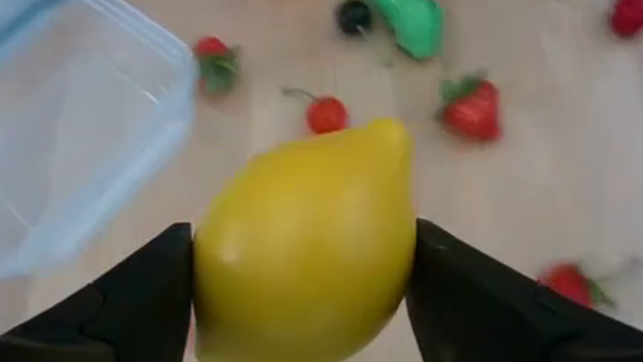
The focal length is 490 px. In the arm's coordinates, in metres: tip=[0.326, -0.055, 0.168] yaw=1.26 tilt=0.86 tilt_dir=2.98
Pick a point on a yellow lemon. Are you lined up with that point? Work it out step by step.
Yellow lemon: pixel (303, 250)
Going straight down, the gripper lands at: (296, 249)
Error right in the image: about 0.004 m
Error up in the image: about -0.009 m
Image right, in the arm's axes = (cos(yaw), sin(yaw)) = (cos(1.26), sin(1.26)) = (0.306, 0.952)
Image up, in the arm's axes = (-sin(yaw), cos(yaw)) = (-0.952, 0.306)
Move = error right * image right + error up * image up = 0.004 * (0.306, 0.952) + (-0.009) * (-0.952, 0.306) = (0.010, 0.001) m
Target = tip + move = (0.326, -0.055) + (0.010, 0.001) = (0.336, -0.054) m
Distance to move = sqrt(0.010^2 + 0.001^2) = 0.010 m
Lined up (within 0.02 m)? 0.010 < 0.02, so yes
